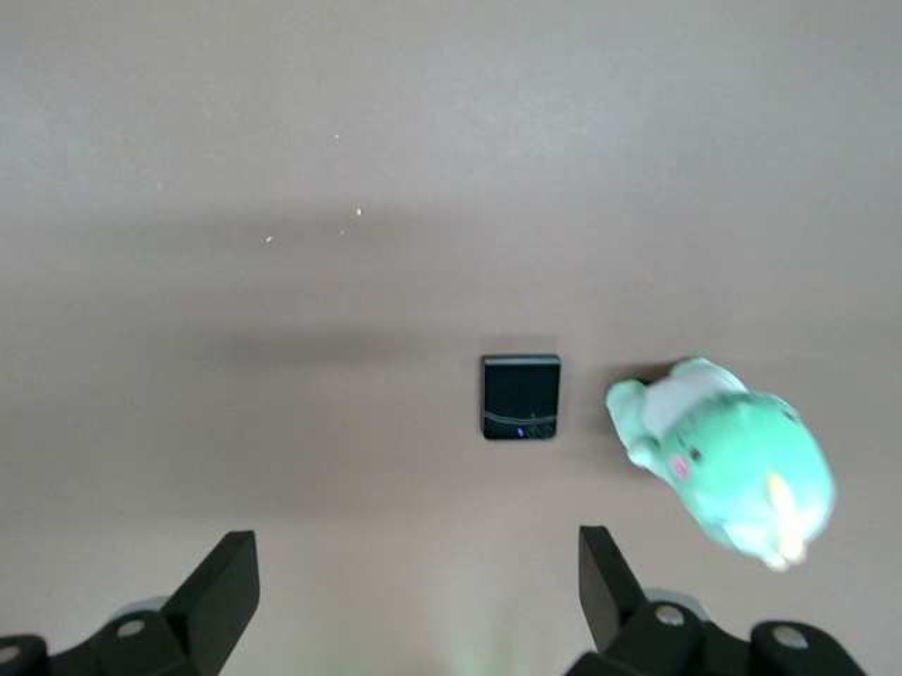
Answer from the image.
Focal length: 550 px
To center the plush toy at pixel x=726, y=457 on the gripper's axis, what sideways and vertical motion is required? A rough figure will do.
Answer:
Move the gripper 0.19m to the right and 0.04m down.
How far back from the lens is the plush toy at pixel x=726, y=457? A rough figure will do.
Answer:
0.35m from the camera.
